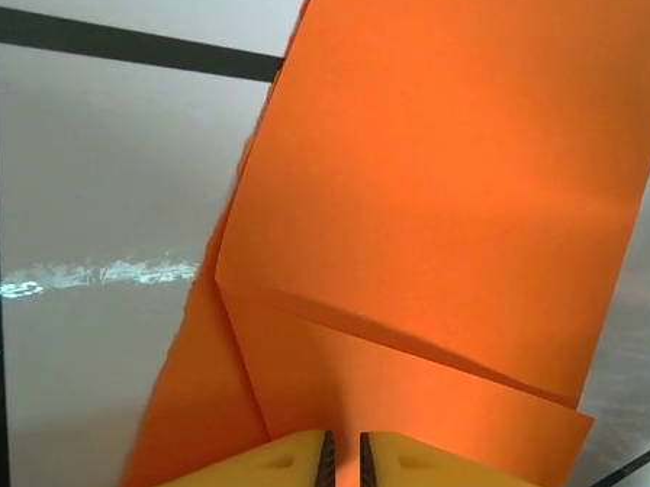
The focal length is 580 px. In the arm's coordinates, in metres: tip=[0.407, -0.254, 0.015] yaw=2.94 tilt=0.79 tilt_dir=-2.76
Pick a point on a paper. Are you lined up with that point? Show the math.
Paper: at (459, 173)
Where the gripper would land, going straight down: (331, 449)
Error right in the image ≈ 0.030 m
Error up in the image ≈ 0.048 m
Image right, in the arm's axes = (cos(yaw), sin(yaw)) = (cos(2.94), sin(2.94)) = (-0.980, 0.200)
Image up, in the arm's axes = (-sin(yaw), cos(yaw)) = (-0.200, -0.980)
Move = error right * image right + error up * image up = 0.030 * (-0.980, 0.200) + 0.048 * (-0.200, -0.980) = (-0.039, -0.041) m
Target = tip + move = (0.407, -0.254) + (-0.039, -0.041) = (0.368, -0.295) m
Distance to move = sqrt((-0.039)^2 + (-0.041)^2) = 0.057 m
Lined up (within 0.02 m)? 0.057 >= 0.02, so no
